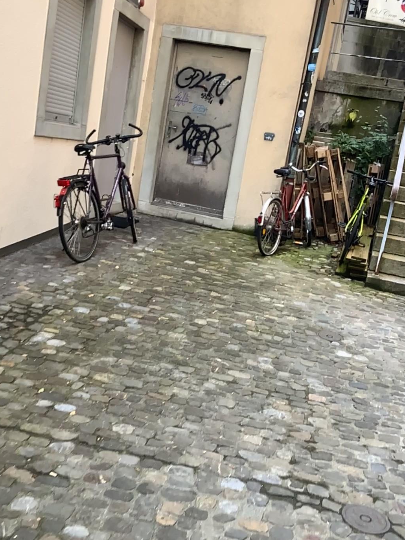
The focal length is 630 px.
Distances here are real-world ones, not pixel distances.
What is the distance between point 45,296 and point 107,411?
169cm

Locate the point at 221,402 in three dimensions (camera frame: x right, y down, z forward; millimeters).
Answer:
(103, 700, 3320)

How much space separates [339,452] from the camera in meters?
2.94

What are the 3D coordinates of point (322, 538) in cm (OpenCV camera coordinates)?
(44, 99, 233)

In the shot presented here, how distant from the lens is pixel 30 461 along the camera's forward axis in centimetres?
259

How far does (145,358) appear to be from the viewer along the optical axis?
12.4 ft

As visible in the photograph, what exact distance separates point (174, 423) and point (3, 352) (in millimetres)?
1149

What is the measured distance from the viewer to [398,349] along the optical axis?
14.6 ft

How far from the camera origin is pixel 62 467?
8.46 ft

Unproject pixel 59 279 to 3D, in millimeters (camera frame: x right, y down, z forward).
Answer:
(-1118, 71, 4963)

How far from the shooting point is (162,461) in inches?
106

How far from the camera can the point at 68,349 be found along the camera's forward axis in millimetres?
3733

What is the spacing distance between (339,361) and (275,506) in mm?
1766

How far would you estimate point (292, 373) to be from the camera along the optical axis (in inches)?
151

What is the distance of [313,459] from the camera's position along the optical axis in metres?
2.86
